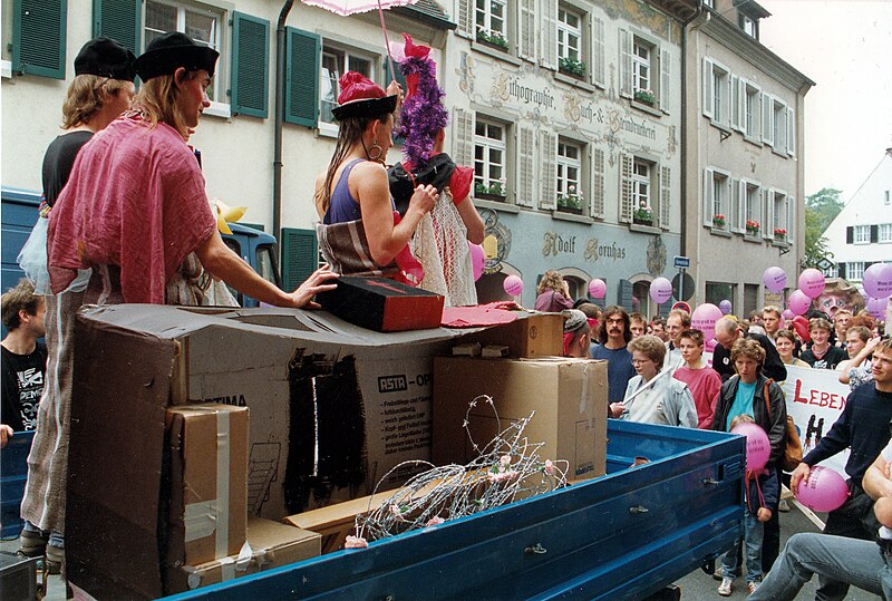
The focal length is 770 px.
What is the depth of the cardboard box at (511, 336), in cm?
278.5
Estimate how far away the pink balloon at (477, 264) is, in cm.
680.1
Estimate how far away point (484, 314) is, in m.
2.58
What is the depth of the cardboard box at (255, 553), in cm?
173.5
